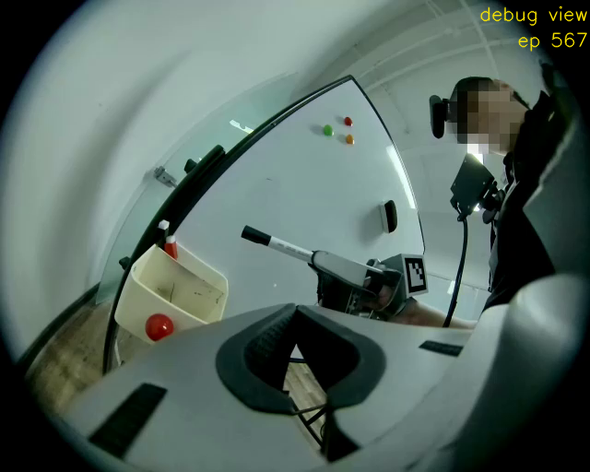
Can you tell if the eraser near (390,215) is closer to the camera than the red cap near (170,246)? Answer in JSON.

{"value": false}

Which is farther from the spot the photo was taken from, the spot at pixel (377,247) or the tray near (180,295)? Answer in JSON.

{"value": "spot at pixel (377,247)"}

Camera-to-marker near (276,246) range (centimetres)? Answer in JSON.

{"value_cm": 18.1}

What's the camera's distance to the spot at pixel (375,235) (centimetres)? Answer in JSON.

{"value_cm": 42.8}

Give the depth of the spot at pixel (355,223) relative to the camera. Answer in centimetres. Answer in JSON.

{"value_cm": 37.2}

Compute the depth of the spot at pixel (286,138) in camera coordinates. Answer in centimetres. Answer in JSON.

{"value_cm": 25.2}

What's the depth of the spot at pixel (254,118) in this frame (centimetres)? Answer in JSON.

{"value_cm": 94.9}

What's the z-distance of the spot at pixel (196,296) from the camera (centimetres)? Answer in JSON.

{"value_cm": 16.3}

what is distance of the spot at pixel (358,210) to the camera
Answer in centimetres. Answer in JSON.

{"value_cm": 37.4}

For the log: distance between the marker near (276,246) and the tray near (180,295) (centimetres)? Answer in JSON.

{"value_cm": 15.4}

